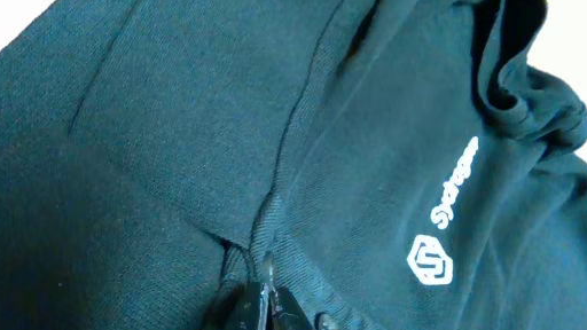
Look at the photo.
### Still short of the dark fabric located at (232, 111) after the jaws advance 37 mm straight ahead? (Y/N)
Y

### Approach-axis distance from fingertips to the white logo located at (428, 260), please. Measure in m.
0.07 m

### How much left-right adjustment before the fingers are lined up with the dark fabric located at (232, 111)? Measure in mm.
12 mm to the left

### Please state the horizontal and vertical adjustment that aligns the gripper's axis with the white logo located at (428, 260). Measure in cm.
7 cm to the right; 4 cm down

